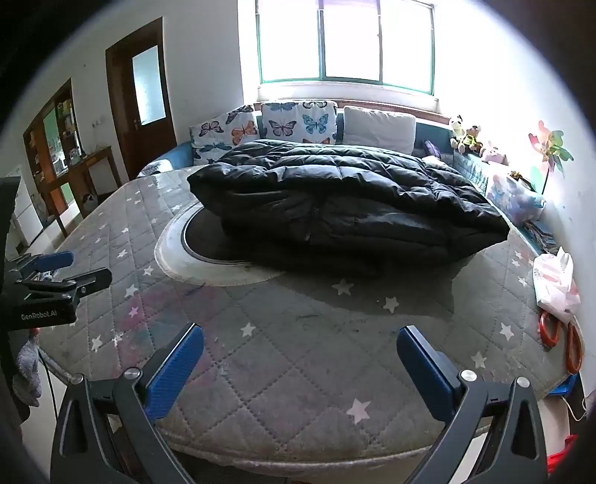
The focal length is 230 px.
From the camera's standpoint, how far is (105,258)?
13.29 inches

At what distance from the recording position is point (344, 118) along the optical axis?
1.62m

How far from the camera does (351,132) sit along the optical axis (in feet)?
5.41

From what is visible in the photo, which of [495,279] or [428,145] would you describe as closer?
[495,279]

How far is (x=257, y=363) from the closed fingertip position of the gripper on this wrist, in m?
0.11

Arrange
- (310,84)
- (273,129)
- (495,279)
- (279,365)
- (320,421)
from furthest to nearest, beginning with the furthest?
(310,84), (273,129), (495,279), (279,365), (320,421)

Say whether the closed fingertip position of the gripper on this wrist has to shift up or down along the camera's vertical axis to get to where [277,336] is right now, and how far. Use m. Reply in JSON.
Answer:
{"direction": "down", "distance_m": 0.045}

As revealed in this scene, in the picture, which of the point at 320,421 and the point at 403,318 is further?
the point at 403,318

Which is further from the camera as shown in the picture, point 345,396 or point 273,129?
point 273,129

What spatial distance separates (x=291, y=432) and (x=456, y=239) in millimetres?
262

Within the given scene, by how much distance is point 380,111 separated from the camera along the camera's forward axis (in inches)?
61.83

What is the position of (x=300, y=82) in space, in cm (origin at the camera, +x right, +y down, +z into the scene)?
(2.6, -201.4, 212.3)

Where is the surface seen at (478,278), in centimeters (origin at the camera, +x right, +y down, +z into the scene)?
(26.0, 3.3, 25.6)

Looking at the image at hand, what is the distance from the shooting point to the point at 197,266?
0.31m

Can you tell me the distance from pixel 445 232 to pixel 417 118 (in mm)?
2214

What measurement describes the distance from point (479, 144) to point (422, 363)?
2292mm

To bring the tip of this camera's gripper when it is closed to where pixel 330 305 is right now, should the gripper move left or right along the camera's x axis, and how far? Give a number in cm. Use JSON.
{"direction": "right", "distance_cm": 3.5}

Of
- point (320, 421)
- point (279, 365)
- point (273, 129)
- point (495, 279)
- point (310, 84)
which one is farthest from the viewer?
point (310, 84)

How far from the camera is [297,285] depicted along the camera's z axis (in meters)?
0.27

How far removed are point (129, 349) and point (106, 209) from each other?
1.874ft

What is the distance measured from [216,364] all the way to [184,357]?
0.14 m

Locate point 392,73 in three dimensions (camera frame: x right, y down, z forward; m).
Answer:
(1.172, -2.270, 2.014)

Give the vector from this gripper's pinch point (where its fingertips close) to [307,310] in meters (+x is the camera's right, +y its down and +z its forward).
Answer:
(0.009, 0.023, 0.117)

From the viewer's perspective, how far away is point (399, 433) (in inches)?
5.45

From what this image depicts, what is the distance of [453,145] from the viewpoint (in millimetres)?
1601

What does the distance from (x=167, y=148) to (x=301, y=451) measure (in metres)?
2.68

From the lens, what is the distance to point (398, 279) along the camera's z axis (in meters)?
0.27
